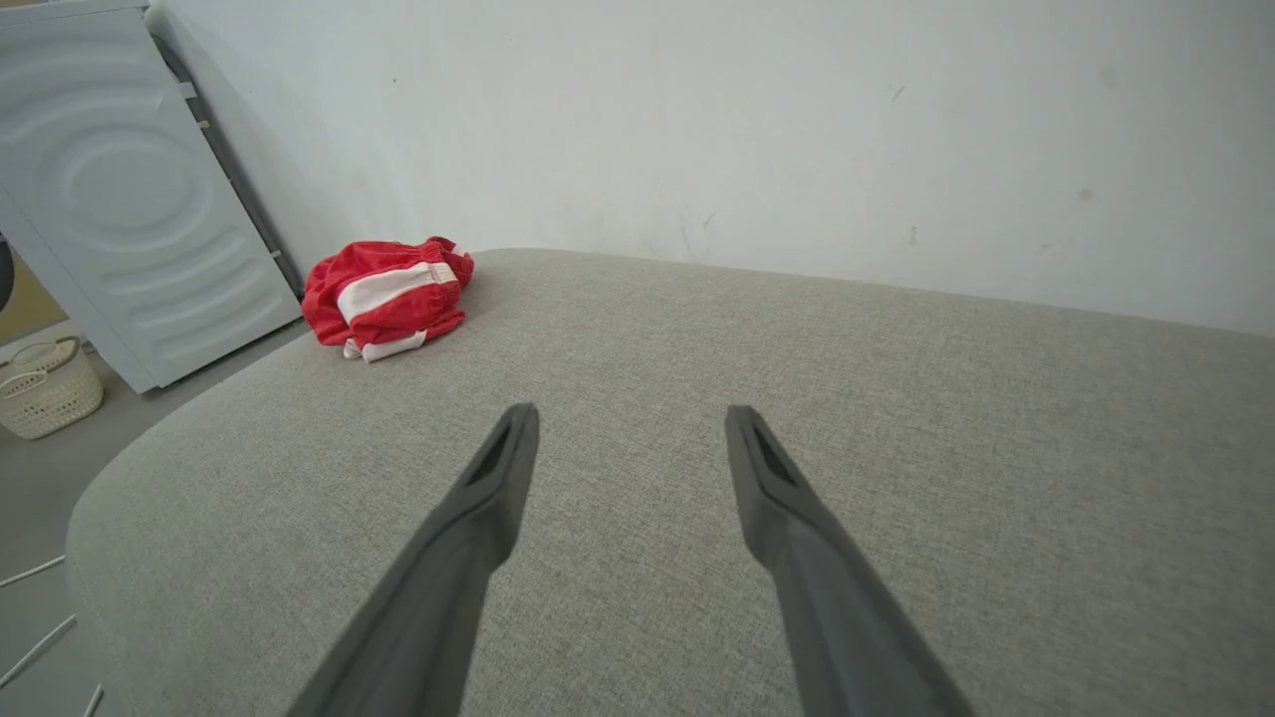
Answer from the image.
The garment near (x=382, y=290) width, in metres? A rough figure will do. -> 0.13 metres
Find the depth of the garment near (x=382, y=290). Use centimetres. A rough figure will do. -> 39 centimetres
